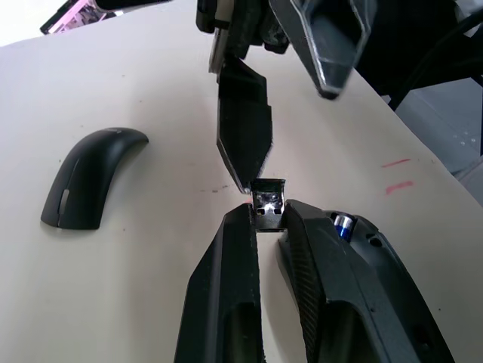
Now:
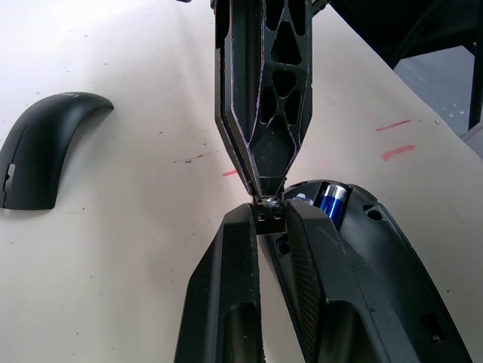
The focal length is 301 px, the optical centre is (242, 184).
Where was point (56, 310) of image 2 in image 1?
[103, 316]
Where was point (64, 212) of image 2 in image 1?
[107, 232]
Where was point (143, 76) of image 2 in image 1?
[173, 112]
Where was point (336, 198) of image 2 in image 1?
[344, 227]
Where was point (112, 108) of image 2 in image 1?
[147, 141]
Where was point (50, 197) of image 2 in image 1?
[96, 218]
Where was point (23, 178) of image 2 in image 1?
[74, 202]
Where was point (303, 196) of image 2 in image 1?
hidden
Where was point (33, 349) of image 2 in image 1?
[84, 348]
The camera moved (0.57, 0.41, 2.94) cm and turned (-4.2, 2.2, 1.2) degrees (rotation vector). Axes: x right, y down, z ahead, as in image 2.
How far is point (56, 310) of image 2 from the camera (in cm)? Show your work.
Same point in image 1: (103, 316)
Lens distortion: small
Corrected for the turn = (103, 316) rotated by (4.2, -2.2, -1.2) degrees = (96, 296)
Disparity in x = 96 − 56 = 40 px
Pixels from centre = 96 − 242 = -146 px
Depth = (focal length × move right − pixels from centre × move ahead) / disparity = (301 × 0.57 − (-146) × 2.94) / 40 = (171.57 − (-429.24)) / 40 = 600.81 / 40 = 15.0 cm
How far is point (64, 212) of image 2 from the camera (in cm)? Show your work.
Same point in image 1: (107, 232)
Lens distortion: small
Corrected for the turn = (107, 232) rotated by (4.2, -2.2, -1.2) degrees = (95, 213)
Disparity in x = 95 − 64 = 31 px
Pixels from centre = 95 − 242 = -147 px
Depth = (focal length × move right − pixels from centre × move ahead) / disparity = (301 × 0.57 − (-147) × 2.94) / 31 = (171.57 − (-432.18)) / 31 = 603.75 / 31 = 19.5 cm
